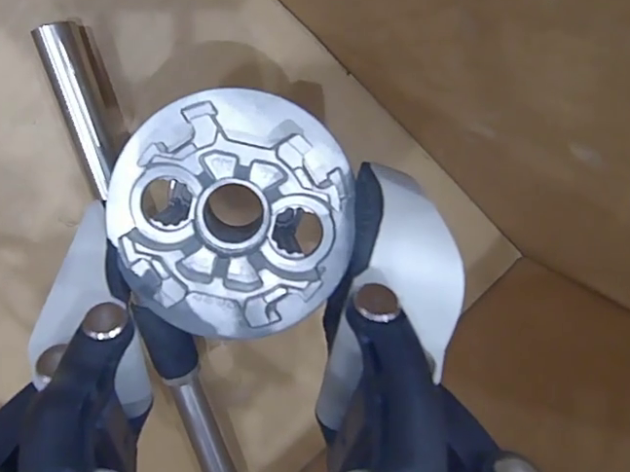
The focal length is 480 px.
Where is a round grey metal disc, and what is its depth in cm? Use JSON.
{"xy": [228, 173], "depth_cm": 10.5}
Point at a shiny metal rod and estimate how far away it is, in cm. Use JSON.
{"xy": [72, 94], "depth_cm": 14.8}
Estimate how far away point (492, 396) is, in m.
0.17
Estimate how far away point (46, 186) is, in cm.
16.9
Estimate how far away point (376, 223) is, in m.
0.10
